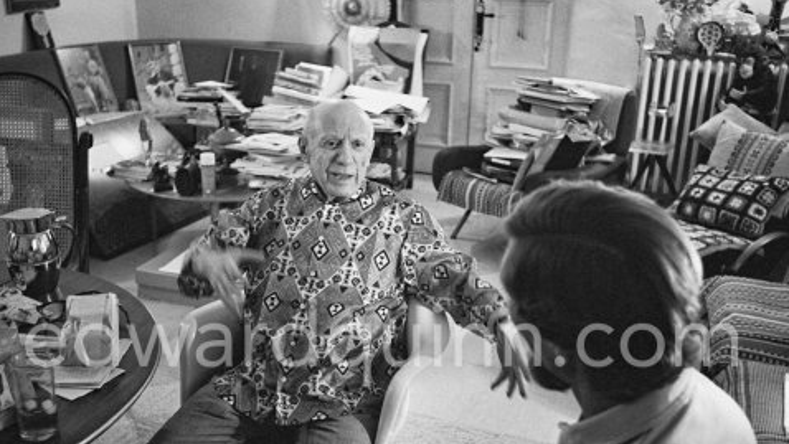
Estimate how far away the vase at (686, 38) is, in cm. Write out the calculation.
Edges: (686, 16), (686, 54)
Actual size ~ 22.7 cm
Size in pixels = 54 - 16 = 38 px
Focal length ~ 840 px
Distance = focal length * actual size / size in pixels = 840 * 22.7 / 38 = 501.8 cm
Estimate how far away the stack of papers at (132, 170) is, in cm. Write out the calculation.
Edges: (108, 170), (151, 171)
Actual size ~ 22.2 cm
Size in pixels = sqrt((151 - 108)**2 + (171 - 170)**2) = 43 px
Distance = focal length * actual size / size in pixels = 840 * 22.2 / 43 = 433.7 cm
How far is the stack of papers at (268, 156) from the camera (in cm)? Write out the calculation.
Edges: (231, 166), (307, 166)
Actual size ~ 37.1 cm
Size in pixels = 307 - 231 = 76 px
Distance = focal length * actual size / size in pixels = 840 * 37.1 / 76 = 410.1 cm
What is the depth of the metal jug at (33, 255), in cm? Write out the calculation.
Edges: (41, 207), (41, 302)
Actual size ~ 23.5 cm
Size in pixels = 302 - 207 = 95 px
Distance = focal length * actual size / size in pixels = 840 * 23.5 / 95 = 207.8 cm
